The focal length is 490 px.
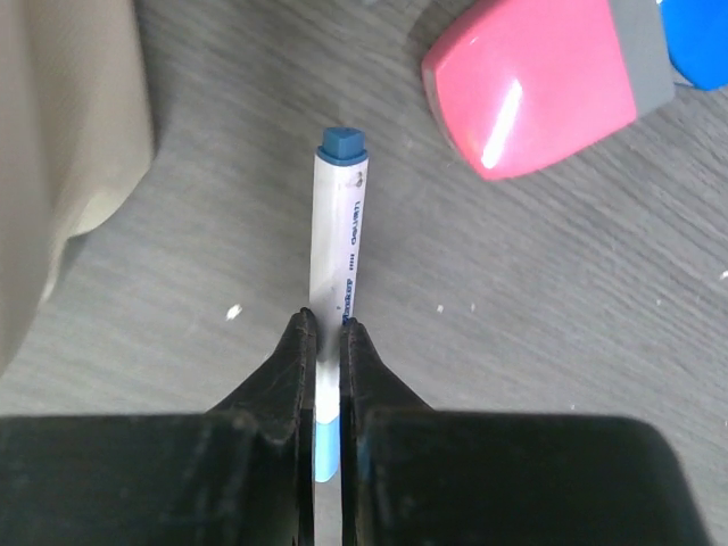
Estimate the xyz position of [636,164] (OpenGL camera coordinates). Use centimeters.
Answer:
(8.4, 3.4, -15.6)

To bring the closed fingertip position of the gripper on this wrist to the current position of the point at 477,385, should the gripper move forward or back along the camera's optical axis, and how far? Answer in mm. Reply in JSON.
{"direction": "forward", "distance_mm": 44}

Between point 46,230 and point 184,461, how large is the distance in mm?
78

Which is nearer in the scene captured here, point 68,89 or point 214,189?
point 68,89

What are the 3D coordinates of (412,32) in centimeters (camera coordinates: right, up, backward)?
(1.3, 6.3, -13.0)

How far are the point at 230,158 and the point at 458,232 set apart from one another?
0.244 feet

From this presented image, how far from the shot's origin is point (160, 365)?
0.170m

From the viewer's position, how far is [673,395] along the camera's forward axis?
20.8 centimetres

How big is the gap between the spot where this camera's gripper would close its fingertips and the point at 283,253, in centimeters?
2.9

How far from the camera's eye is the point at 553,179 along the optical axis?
15.5cm

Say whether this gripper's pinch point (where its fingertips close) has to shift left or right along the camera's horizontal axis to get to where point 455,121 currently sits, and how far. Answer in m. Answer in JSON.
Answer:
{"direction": "right", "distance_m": 0.033}

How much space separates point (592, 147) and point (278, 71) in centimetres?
9.6

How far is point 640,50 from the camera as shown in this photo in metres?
0.118

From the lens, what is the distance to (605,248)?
16.9cm

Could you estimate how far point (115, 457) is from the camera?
1.24 inches

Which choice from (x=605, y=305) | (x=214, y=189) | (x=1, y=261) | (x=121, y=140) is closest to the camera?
(x=1, y=261)

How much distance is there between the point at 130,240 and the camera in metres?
0.147

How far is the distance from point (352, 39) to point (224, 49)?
0.033m

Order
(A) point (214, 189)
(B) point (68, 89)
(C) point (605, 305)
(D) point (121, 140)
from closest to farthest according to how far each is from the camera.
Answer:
(B) point (68, 89)
(D) point (121, 140)
(A) point (214, 189)
(C) point (605, 305)

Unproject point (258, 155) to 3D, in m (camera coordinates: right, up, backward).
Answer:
(-0.030, 0.034, -0.140)

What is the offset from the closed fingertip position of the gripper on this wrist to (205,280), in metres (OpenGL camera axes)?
(-0.041, 0.015, -0.008)

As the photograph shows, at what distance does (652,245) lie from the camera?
171 millimetres

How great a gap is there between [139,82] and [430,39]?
0.076m

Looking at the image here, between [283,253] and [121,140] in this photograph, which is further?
[283,253]

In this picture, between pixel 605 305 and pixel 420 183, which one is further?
pixel 605 305

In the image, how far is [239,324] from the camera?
16.6 centimetres

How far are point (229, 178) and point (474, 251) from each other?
81 millimetres
